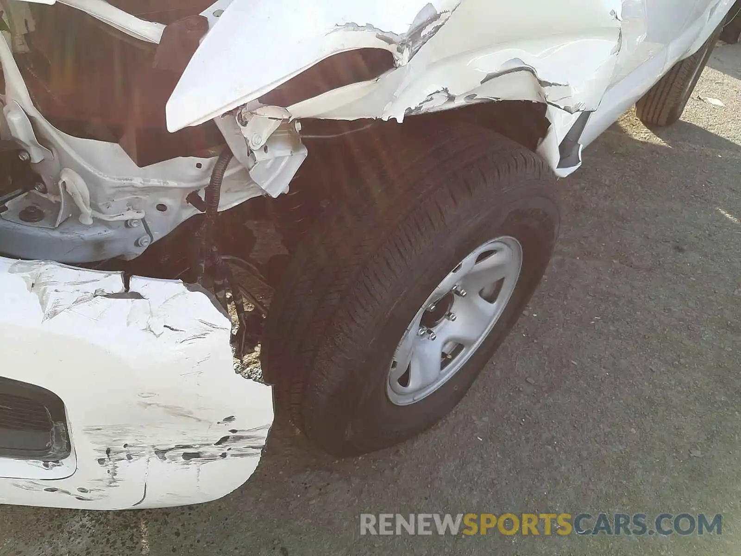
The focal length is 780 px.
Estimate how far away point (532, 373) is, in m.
2.135
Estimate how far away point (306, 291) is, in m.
1.530
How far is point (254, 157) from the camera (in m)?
1.386
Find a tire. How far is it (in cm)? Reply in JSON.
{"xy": [398, 276], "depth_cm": 150.5}
